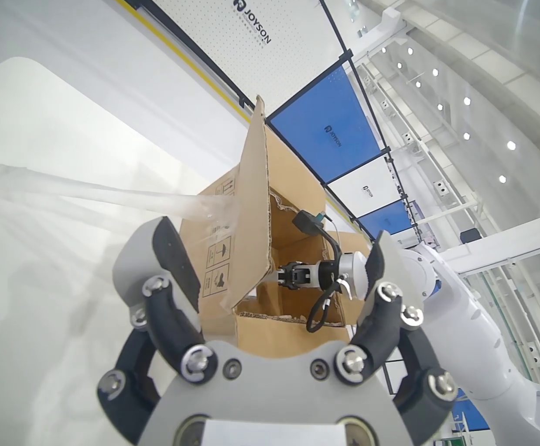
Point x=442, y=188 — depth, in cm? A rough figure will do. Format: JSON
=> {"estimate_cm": 529}
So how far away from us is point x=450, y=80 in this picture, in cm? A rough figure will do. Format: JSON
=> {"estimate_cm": 489}
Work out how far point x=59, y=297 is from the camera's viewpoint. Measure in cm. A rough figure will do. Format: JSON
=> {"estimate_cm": 24}
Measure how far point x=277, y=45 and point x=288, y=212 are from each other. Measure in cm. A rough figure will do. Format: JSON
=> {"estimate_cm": 207}
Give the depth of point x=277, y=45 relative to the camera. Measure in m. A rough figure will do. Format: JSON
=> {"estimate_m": 1.81}
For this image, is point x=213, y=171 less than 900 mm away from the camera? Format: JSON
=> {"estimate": false}
